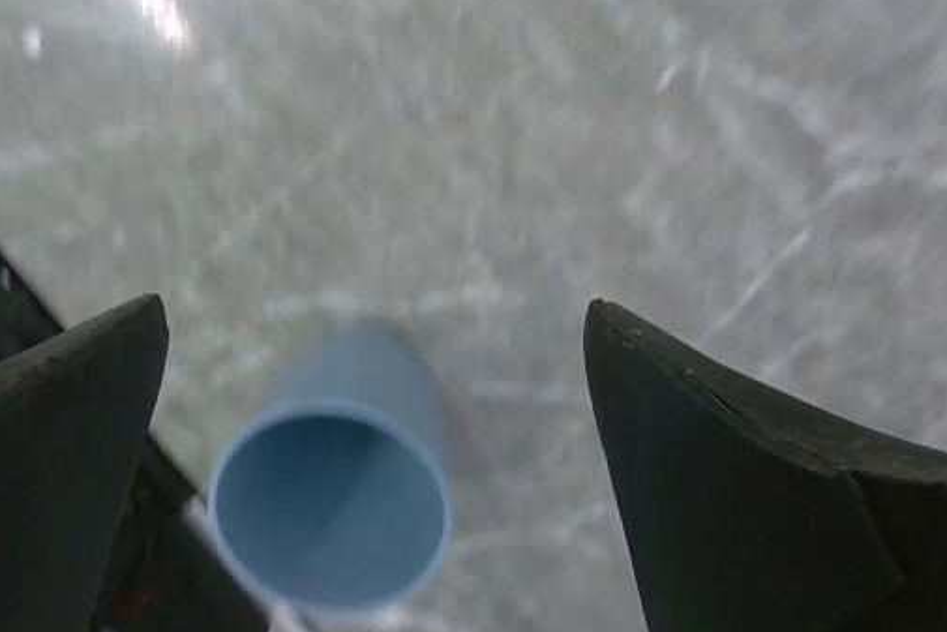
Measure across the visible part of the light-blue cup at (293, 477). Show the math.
Physical span ≈ 7.4 cm
Opposite edges: (210, 487), (441, 462)
Apparent span = sqrt((441 - 210)^2 + (487 - 462)^2) = 232 px
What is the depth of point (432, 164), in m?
0.313
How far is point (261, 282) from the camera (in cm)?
32.9
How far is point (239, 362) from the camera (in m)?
0.338
